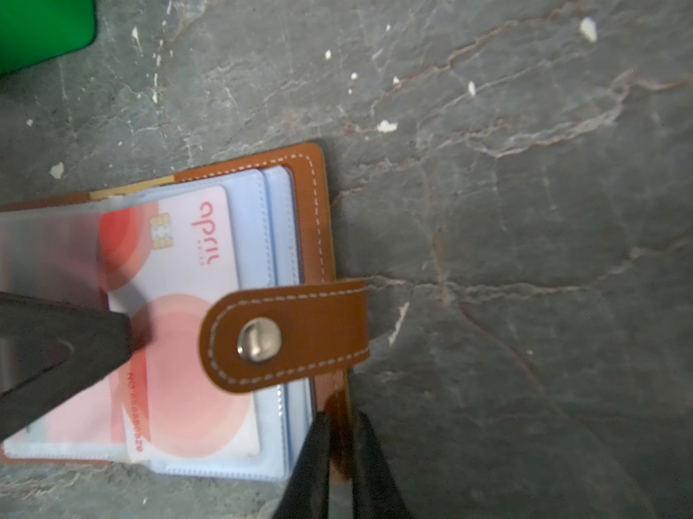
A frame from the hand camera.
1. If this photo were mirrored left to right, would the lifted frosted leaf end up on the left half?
no
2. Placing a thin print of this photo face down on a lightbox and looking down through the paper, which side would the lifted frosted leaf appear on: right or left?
right
